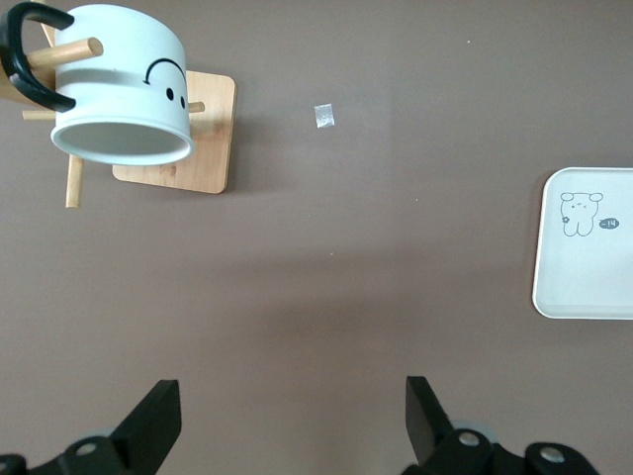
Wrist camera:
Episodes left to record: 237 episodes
Point (169, 398) vs the cup at pixel (123, 85), which is nearer the lens? Return JSON.
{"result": "point (169, 398)"}
How far away does the bamboo rack at pixel (213, 148) sit from the point where this was shot in cm? Return JSON.
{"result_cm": 52.6}
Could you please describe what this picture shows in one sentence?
A white mug with a black handle and a simple face hangs upside down on a wooden rack, with a pale tray to the right and two black gripper fingers at the bottom, all over a plain brownish-grey surface.
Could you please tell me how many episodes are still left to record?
237 episodes
Assess if point (370, 196) is at a larger distance from the camera than point (117, 160). Return JSON.
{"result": true}
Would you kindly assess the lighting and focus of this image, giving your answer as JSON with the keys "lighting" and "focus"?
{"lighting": "fairly even, with soft shadows", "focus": "mostly sharp"}
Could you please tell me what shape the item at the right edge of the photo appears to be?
It appears rectangular with rounded corners.
Work out how far point (117, 160) is from the bamboo rack at pixel (213, 148). I need it in cm. Return JSON.
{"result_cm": 21.5}
